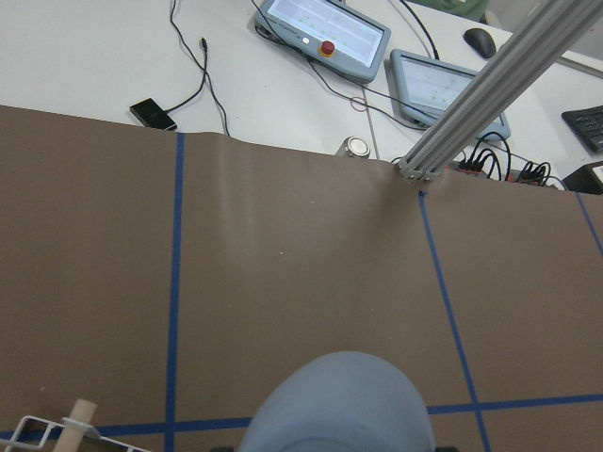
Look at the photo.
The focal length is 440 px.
Q1. Find an aluminium post and give the pixel.
A1. column 491, row 104

Q2. How far into the scene is pixel column 517, row 403, counting from the camera?
A2. 619 millimetres

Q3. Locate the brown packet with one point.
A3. The camera can't see the brown packet from here.

